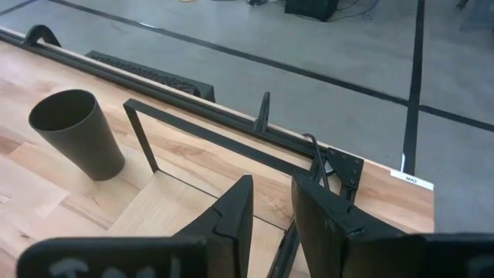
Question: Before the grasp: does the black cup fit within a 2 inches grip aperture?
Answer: nope

